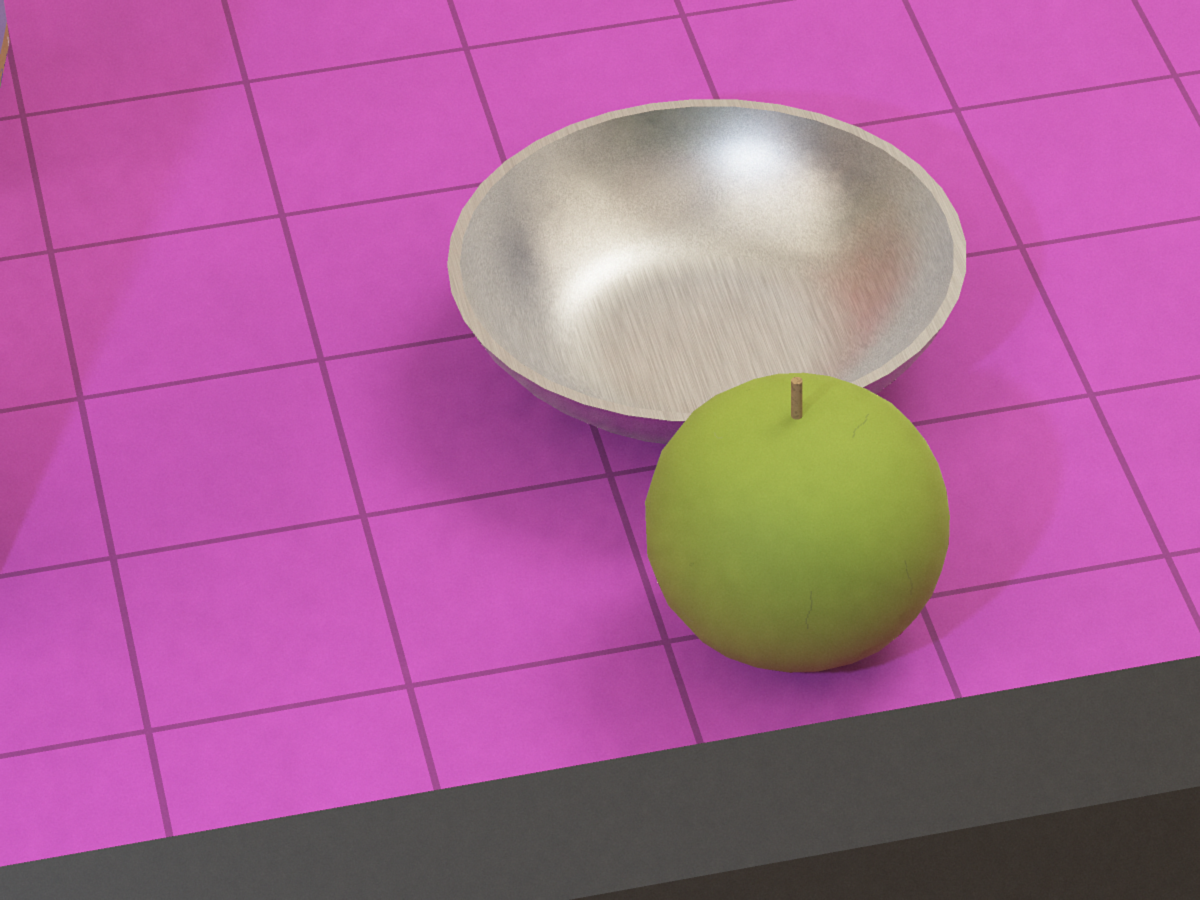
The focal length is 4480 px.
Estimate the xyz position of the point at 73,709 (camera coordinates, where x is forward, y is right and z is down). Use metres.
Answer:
(1.012, -0.119, 0.059)

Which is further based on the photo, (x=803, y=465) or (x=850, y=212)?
(x=850, y=212)

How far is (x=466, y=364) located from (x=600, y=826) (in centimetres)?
61.0

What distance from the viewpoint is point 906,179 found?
1.10 metres

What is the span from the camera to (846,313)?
1.10 meters

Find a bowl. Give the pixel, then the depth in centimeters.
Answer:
[702,259], 112.3 centimeters

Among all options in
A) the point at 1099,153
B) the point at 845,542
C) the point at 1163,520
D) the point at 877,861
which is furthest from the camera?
the point at 1099,153

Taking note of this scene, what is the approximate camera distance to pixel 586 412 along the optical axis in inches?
41.09

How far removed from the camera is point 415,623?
3.381ft

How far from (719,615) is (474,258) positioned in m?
0.15

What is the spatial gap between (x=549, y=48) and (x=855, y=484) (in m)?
0.26

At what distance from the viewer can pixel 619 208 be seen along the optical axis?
44.29 inches

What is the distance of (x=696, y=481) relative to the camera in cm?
98.3

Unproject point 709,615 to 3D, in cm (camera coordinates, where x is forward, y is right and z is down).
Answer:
(98.7, 2.4, 3.6)

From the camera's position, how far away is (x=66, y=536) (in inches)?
41.61

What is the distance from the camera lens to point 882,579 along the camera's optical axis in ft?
3.21

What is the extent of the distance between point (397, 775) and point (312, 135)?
23.9cm

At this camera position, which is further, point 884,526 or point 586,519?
point 586,519
